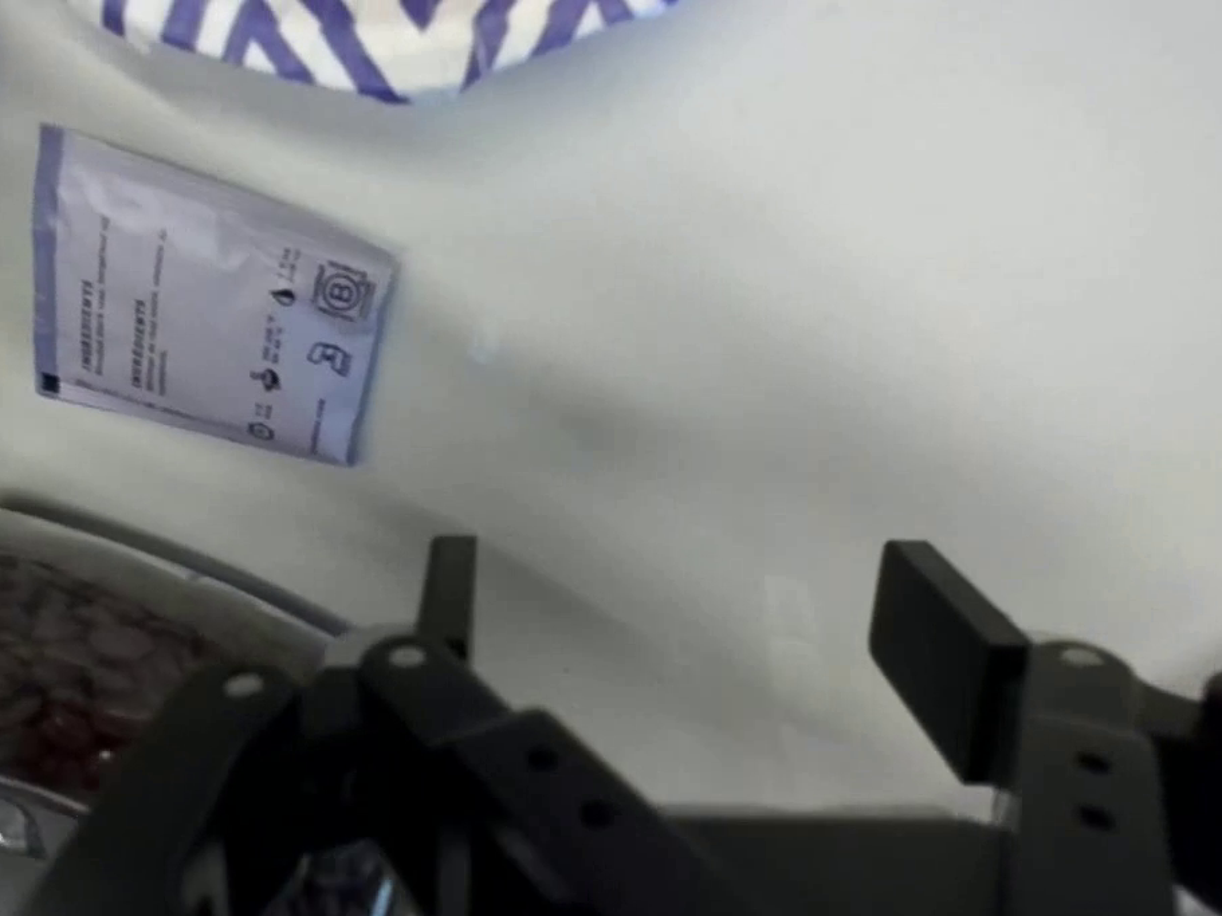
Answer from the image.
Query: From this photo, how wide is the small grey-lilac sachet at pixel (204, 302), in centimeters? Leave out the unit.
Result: 7.9
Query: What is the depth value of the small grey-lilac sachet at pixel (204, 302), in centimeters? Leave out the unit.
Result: 21.6
